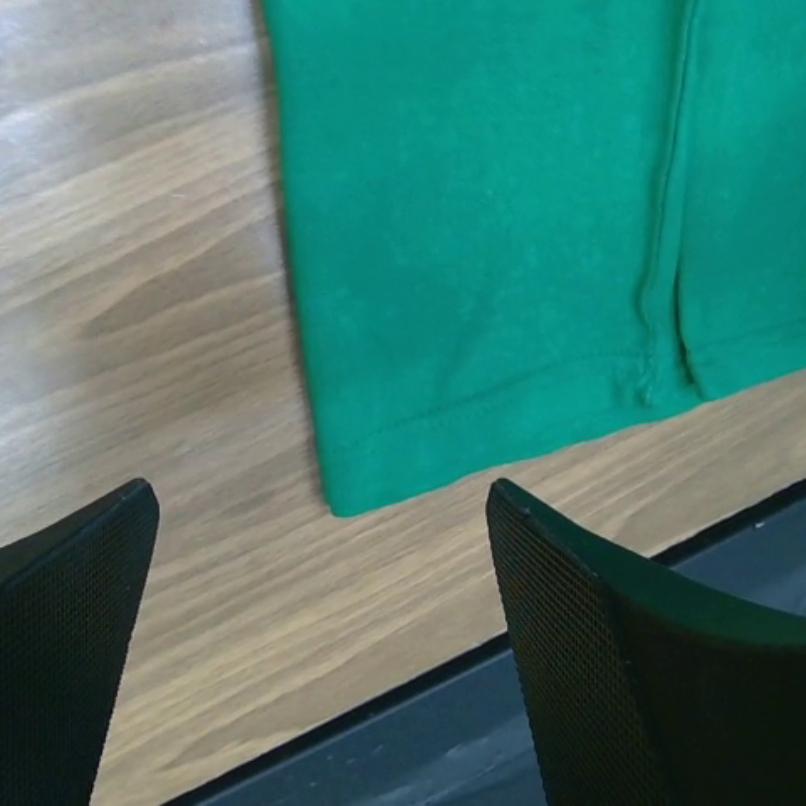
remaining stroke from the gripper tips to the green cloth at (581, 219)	98 mm.
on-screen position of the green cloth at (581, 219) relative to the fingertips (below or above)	Above.
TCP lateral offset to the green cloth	Right: 81 mm.
